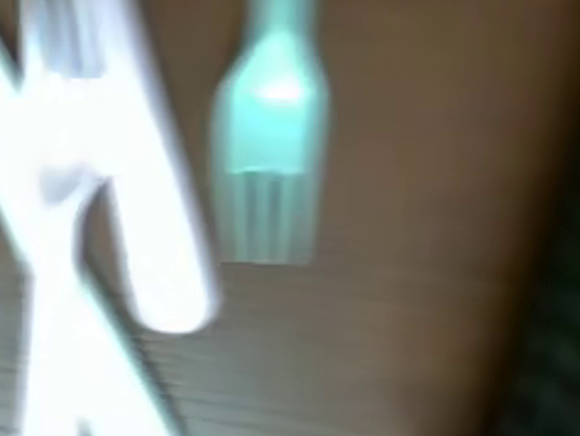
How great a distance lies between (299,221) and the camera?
0.740 feet

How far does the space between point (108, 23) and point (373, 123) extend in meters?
0.076

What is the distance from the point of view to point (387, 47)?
22.3 cm

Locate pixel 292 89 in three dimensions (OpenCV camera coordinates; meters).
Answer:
(0.000, -0.034, 0.214)

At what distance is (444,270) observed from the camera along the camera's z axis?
23.8 centimetres

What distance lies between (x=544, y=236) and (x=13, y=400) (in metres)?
0.156

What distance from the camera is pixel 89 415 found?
0.723 ft

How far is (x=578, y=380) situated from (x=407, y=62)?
0.297 ft

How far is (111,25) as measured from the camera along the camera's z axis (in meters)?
0.200

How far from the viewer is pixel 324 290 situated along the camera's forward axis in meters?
0.231

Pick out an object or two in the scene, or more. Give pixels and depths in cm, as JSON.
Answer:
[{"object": "white fork", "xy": [52, 35], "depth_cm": 19.8}]

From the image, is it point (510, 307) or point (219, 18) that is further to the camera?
point (510, 307)

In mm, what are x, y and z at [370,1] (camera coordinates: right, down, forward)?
(20, -57, 219)

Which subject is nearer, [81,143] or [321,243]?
[81,143]

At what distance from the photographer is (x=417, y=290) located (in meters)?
0.237

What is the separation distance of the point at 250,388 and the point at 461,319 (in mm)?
63

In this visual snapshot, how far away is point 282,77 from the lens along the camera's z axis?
21.3 centimetres
